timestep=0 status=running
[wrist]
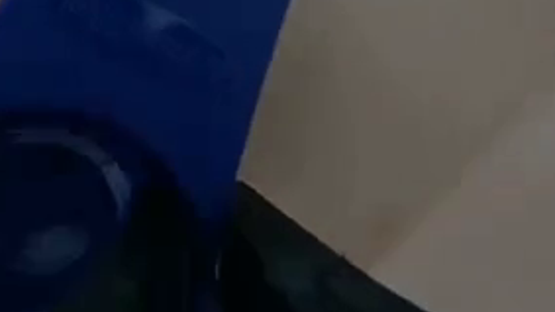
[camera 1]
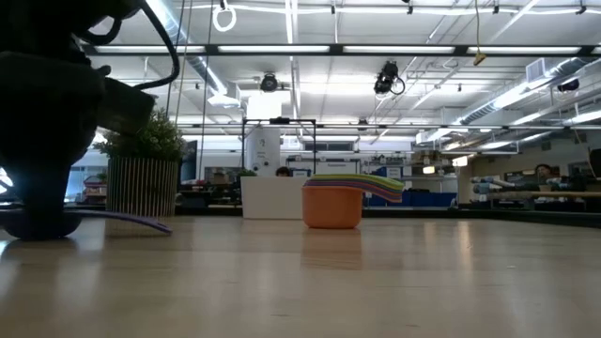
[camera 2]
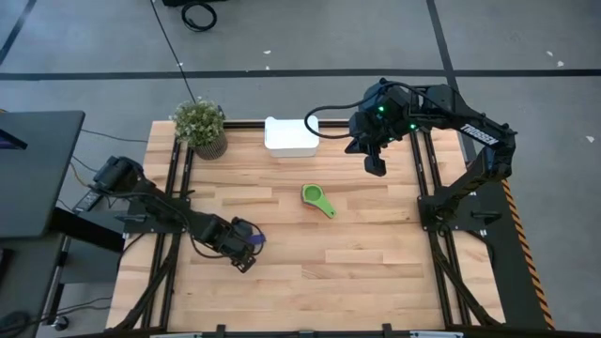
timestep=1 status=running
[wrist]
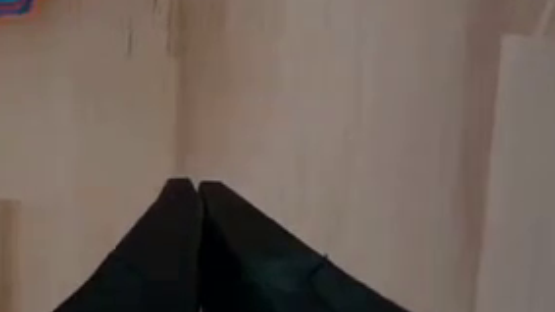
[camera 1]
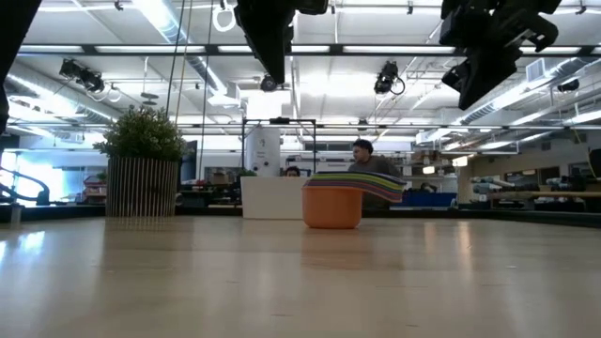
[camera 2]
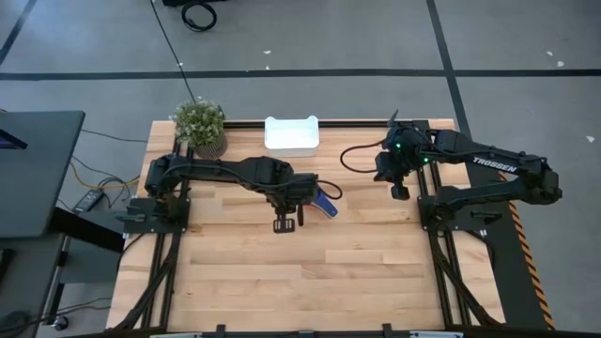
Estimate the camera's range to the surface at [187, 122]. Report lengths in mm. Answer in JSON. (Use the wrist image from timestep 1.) {"result_mm": 276}
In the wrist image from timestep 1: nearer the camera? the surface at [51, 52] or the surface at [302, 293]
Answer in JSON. {"result": "surface at [302, 293]"}
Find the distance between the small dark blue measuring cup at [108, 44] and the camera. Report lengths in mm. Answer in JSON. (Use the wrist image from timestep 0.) {"result_mm": 87}
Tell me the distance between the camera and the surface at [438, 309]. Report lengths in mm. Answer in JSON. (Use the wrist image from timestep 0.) {"result_mm": 140}
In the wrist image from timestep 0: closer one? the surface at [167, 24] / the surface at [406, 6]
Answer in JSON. {"result": "surface at [167, 24]"}
